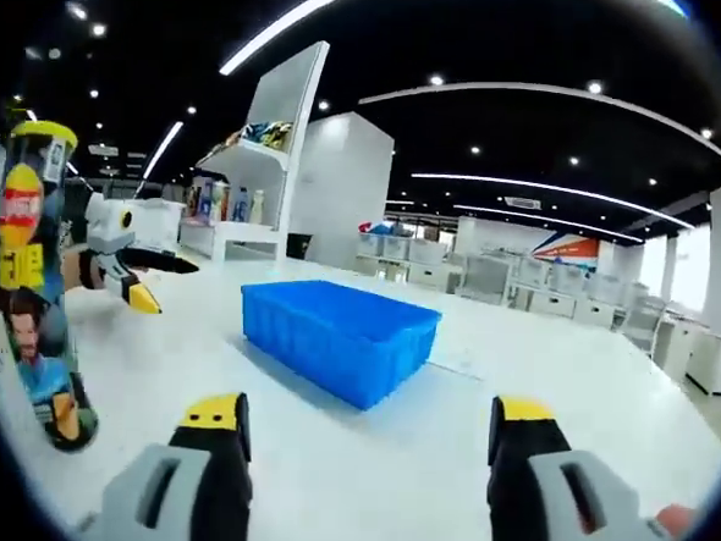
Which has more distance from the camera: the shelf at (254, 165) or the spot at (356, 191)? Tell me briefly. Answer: Farther: the spot at (356, 191)
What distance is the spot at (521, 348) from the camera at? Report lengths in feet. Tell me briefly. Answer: About 1.4 feet from the camera.
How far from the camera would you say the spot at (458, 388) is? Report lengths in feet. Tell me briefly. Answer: Looks like 0.9 feet.
